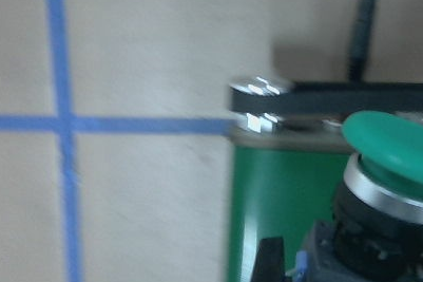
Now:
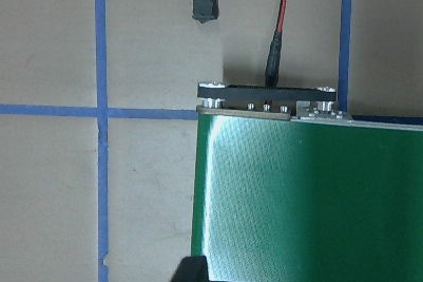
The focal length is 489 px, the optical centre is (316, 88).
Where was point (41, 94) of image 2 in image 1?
out of view
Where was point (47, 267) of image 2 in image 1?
out of view
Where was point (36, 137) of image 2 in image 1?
out of view
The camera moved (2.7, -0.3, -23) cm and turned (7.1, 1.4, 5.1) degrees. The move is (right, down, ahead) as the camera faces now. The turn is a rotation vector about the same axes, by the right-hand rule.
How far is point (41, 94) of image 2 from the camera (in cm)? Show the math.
Match in image 1: out of view, so can't triangulate
Estimated depth ≈ 48.4 cm
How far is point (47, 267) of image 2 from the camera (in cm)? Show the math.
Match in image 1: out of view, so can't triangulate
Estimated depth ≈ 50.3 cm
